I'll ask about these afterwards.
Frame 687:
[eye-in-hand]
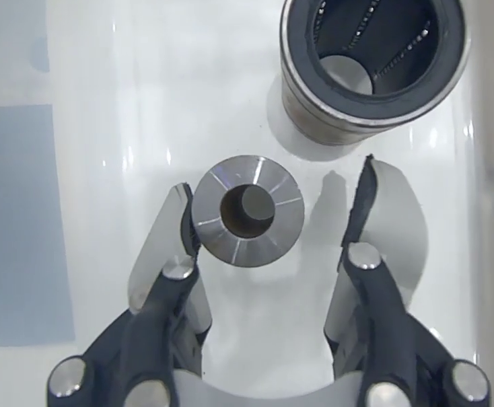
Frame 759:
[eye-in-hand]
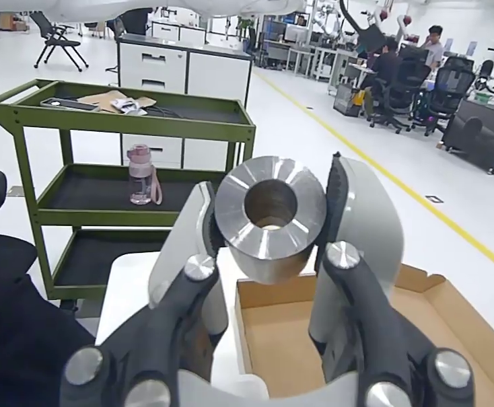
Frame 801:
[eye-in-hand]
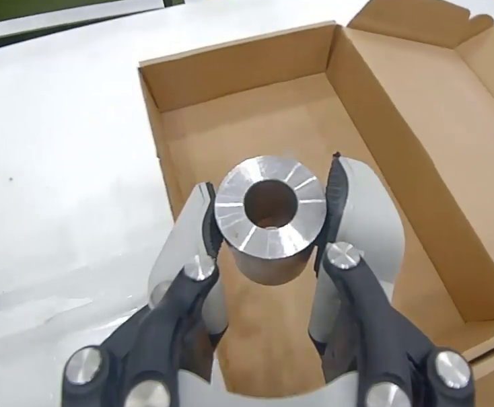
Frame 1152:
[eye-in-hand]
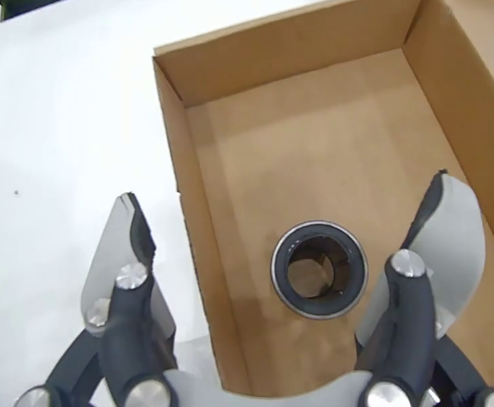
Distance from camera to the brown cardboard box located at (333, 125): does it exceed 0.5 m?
No

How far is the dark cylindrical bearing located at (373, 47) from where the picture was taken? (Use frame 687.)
0.116 m

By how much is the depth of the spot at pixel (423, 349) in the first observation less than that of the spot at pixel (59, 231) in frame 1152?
0.202 m

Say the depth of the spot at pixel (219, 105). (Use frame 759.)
1.230 m

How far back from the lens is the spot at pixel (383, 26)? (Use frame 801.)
0.328 m

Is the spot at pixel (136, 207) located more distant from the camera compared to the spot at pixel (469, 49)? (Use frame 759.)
No

